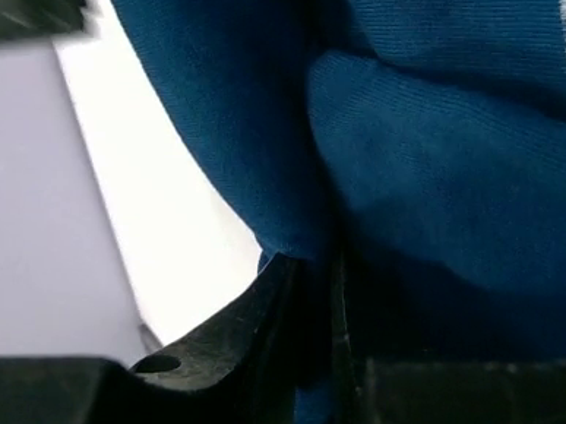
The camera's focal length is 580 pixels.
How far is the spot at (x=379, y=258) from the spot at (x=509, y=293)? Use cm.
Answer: about 3.4 cm
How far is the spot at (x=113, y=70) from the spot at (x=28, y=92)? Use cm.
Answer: about 23.4 cm
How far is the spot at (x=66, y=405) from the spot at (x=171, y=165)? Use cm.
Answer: about 26.8 cm
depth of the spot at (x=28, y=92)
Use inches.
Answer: about 21.4 in
